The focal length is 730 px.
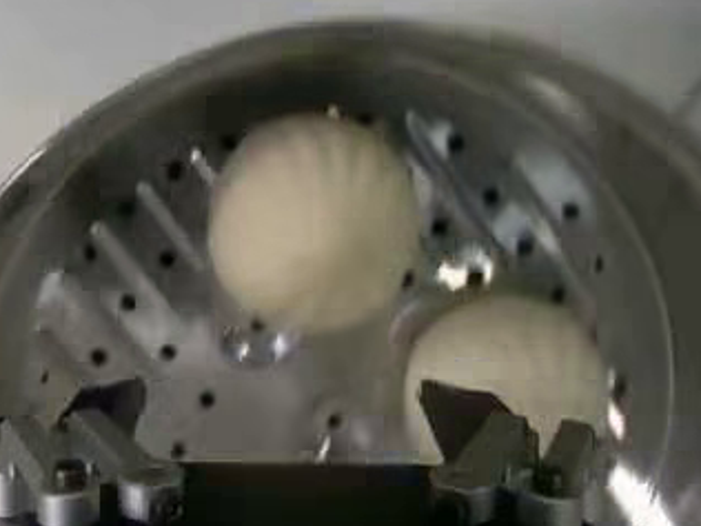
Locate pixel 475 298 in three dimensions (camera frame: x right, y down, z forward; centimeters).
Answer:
(4.7, 1.3, 29.1)

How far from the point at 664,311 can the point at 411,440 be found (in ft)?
0.356

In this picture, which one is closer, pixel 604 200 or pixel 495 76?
pixel 495 76

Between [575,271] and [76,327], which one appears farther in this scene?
[575,271]

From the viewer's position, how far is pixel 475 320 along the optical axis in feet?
0.912

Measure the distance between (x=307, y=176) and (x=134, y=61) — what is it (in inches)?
8.13

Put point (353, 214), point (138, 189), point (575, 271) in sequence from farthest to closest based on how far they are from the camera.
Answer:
1. point (575, 271)
2. point (138, 189)
3. point (353, 214)

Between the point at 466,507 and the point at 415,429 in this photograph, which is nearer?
the point at 466,507

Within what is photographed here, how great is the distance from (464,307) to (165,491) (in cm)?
16.4

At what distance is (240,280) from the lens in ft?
0.795

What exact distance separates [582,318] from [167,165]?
175 millimetres

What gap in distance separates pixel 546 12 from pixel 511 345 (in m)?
0.242

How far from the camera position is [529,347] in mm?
268

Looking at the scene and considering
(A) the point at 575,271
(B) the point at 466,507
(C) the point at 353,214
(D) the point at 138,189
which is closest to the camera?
(B) the point at 466,507

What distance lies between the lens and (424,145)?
0.279m

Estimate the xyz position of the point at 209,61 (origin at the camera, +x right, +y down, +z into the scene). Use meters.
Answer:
(-0.039, -0.056, 0.195)

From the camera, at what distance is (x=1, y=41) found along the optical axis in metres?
0.372

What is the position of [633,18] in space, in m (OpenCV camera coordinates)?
(0.162, -0.142, 0.439)

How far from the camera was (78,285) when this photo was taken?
0.877ft

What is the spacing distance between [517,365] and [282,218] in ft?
0.325

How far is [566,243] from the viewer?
0.299 metres

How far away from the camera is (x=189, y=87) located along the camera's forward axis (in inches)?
7.83

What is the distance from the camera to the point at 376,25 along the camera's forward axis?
200 millimetres
